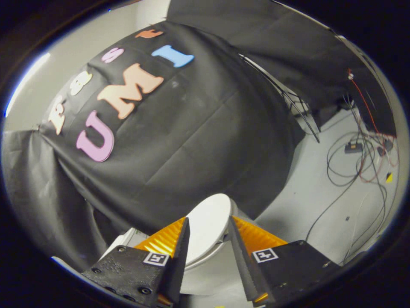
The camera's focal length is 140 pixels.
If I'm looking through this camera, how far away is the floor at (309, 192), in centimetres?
Around 53.3 cm.
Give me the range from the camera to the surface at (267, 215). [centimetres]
Close to 65.0 cm.
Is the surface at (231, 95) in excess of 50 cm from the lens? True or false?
true
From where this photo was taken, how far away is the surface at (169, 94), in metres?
Estimated at 0.693 m.
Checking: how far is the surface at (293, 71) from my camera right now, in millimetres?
I'd say 665 mm.
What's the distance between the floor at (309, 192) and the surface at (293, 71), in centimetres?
Straight line: 95.1 cm.
